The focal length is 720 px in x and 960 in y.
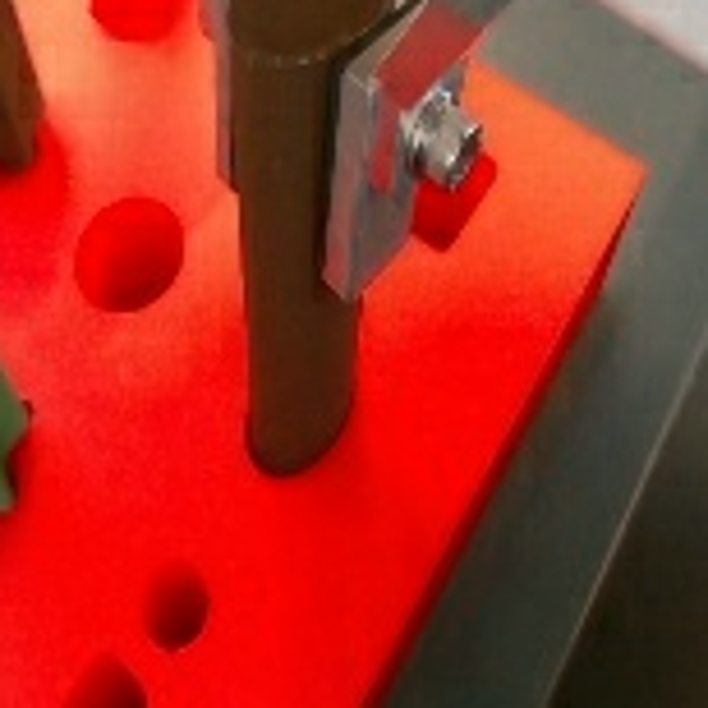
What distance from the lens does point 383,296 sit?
21.8cm

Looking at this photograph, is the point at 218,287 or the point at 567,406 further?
the point at 567,406

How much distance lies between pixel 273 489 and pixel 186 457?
0.025 metres

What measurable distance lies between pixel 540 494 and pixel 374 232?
142 mm

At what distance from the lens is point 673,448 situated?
24.9 centimetres

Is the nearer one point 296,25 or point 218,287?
point 296,25

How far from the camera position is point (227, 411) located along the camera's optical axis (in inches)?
7.91

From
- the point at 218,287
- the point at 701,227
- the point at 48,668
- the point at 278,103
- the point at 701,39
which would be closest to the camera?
the point at 701,39

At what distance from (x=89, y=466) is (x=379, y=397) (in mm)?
81

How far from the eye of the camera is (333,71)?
0.112 meters

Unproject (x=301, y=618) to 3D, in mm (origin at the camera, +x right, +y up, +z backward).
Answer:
(-13, -49, -178)

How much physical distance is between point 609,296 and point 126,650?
199 millimetres

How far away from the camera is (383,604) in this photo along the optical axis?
180 mm

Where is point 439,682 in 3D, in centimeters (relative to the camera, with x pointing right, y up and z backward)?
(2.5, -7.3, -21.9)

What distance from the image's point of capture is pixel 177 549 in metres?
0.184

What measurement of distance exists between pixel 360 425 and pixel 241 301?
0.047 m

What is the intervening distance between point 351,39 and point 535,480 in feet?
0.536

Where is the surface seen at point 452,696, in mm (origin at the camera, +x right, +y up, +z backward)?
(29, -76, -217)

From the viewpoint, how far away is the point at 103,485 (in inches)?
7.46

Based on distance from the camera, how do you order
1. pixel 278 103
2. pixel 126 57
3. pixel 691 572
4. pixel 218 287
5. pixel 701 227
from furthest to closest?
pixel 701 227, pixel 126 57, pixel 218 287, pixel 691 572, pixel 278 103

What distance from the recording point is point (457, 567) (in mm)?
234

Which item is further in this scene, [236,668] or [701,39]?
[236,668]

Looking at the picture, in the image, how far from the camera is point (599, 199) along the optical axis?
235 millimetres
